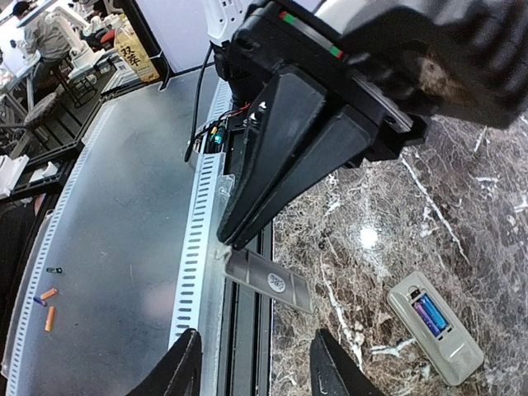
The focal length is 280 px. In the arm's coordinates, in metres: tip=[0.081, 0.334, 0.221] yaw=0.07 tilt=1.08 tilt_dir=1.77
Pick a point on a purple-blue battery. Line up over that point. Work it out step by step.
Purple-blue battery: pixel (418, 308)
Spot straight below the gripper: (308, 360)
Offset right in the picture ≈ 0.121 m
Offset up in the picture ≈ 0.036 m
Picture right, in the arm's axes = (cos(yaw), sin(yaw)) = (cos(0.07), sin(0.07)) = (0.998, 0.070)
Picture up, in the arm's axes = (-sin(yaw), cos(yaw)) = (-0.070, 0.998)
Move = offset right × picture right + offset up × picture up = 0.121 × (0.998, 0.070) + 0.036 × (-0.070, 0.998) = (0.118, 0.044) m
Goal = tip + move = (0.081, 0.334) + (0.118, 0.044) = (0.199, 0.378) m
Distance to move = √(0.118² + 0.044²) = 0.126 m
Already lined up (within 0.02 m)? 0.126 ≥ 0.02, so no
